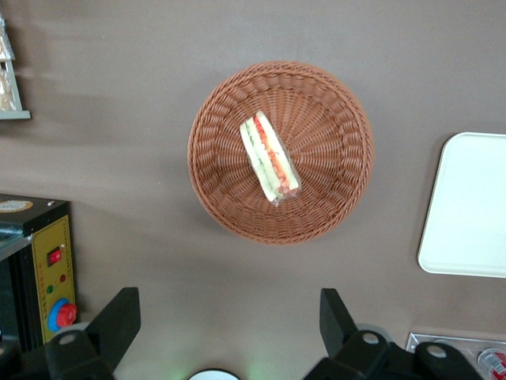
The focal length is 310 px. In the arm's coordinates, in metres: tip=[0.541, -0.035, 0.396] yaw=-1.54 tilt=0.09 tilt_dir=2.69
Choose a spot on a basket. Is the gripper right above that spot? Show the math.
Basket: at (336, 134)
Where the gripper would land: (256, 169)
Error right in the picture ≈ 0.136 m
Error up in the picture ≈ 0.060 m
Picture right, in the arm's axes = (cos(yaw), sin(yaw)) = (cos(-1.54), sin(-1.54)) = (0.031, -1.000)
Picture up, in the arm's axes = (-sin(yaw), cos(yaw)) = (1.000, 0.031)
Move = error right × picture right + error up × picture up = 0.136 × (0.031, -1.000) + 0.060 × (1.000, 0.031) = (0.064, -0.134) m
Goal = tip + move = (0.541, -0.035) + (0.064, -0.134) = (0.605, -0.169) m
Distance to move = √(0.064² + (-0.134)²) = 0.148 m
Lined up (within 0.02 m)? 0.148 ≥ 0.02, so no
